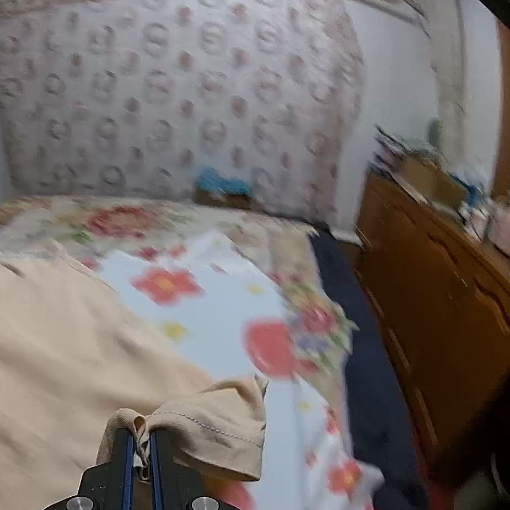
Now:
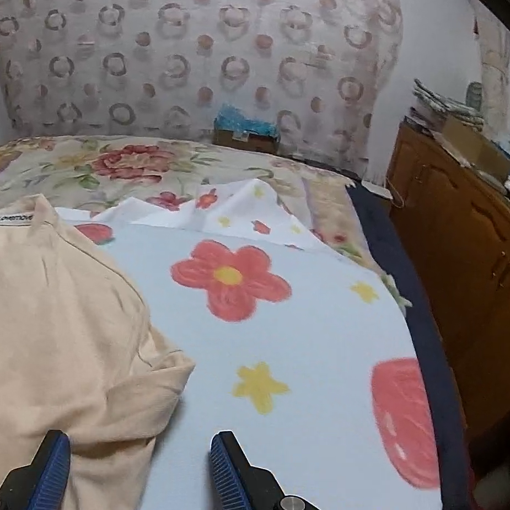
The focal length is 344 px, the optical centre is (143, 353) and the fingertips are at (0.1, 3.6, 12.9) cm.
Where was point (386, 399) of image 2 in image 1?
[256, 340]
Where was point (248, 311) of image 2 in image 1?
[175, 302]
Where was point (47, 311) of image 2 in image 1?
[64, 299]
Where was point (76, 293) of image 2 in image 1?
[79, 291]
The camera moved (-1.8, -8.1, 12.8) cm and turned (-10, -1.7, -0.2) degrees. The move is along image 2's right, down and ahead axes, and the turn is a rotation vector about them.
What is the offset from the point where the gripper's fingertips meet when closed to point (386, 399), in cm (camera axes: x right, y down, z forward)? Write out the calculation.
Same point in image 1: (256, 340)
Lens distortion: too large to triangulate
Depth by eye ≈ 14.1 cm
Right of the camera ≈ 12.3 cm
Down from the camera ≈ 2.3 cm
Offset = (right, down, depth) - fingertips = (12.3, 2.3, 14.1) - (0.1, 3.6, 12.9) = (12.2, -1.3, 1.2) cm
Would closing now pinch that exact spot? no
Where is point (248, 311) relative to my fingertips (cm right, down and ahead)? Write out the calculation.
Same point in image 1: (175, 302)
Lens distortion: small
Corrected for the turn = (175, 302) rotated by (10, 1.7, 0.2) degrees = (187, 238)
Disparity in y = 238 - 311 = -73 px
Pixels from centre = 238 - 353 = -115 px
Depth = (focal length × move down - pixels from centre × move ahead) / disparity = (344 × (-8.1) - (-115) × 12.8) / (-73) = (-2786.4 - (-1472)) / (-73) = -1314.4 / (-73) = 18.0 cm
Right of the camera ≈ 5.8 cm
Down from the camera ≈ -2.3 cm
Offset = (right, down, depth) - fingertips = (5.8, -2.3, 18.0) - (0.1, 3.6, 12.9) = (5.7, -5.9, 5.1) cm
Would closing now pinch that exact spot? no
